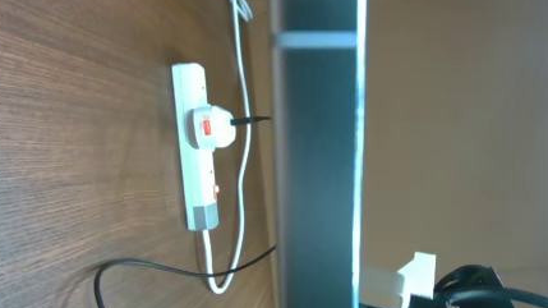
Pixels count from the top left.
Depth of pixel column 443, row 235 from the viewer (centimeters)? 84.9 cm
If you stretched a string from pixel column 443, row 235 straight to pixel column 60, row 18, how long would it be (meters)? 0.784 m
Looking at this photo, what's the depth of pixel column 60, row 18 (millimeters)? 336 mm
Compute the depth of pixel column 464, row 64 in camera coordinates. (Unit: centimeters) 82.5 cm
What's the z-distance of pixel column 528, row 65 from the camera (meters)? 0.806 m
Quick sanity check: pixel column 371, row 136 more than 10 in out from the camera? yep
